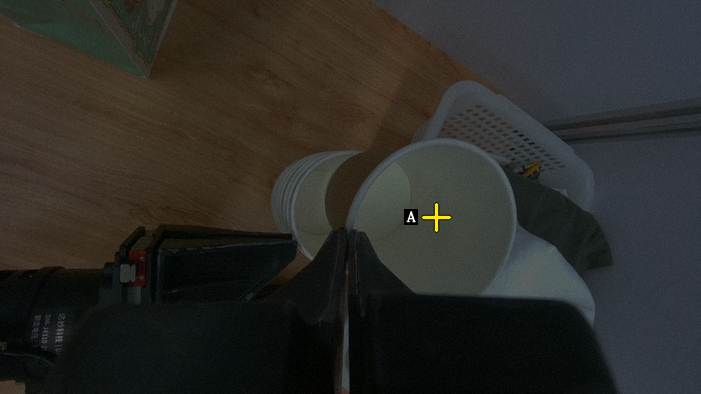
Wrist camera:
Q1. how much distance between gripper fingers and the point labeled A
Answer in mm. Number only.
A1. 78

